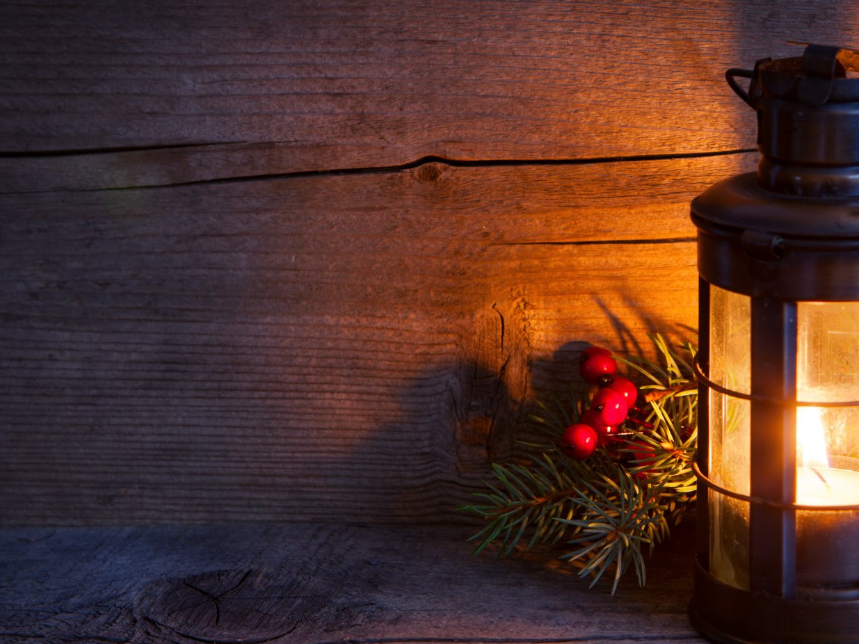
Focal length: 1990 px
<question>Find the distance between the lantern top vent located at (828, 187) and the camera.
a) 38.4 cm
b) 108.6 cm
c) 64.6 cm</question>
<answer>c)</answer>
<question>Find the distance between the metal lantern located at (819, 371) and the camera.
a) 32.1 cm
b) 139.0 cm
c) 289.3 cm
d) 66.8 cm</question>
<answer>d)</answer>
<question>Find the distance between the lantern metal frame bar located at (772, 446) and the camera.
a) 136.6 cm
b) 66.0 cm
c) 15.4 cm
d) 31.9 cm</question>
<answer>b)</answer>
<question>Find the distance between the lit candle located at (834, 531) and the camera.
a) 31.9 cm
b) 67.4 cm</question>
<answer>b)</answer>
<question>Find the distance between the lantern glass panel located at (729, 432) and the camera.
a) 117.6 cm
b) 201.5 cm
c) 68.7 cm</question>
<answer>c)</answer>
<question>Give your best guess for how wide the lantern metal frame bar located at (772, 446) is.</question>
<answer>1.5 cm</answer>
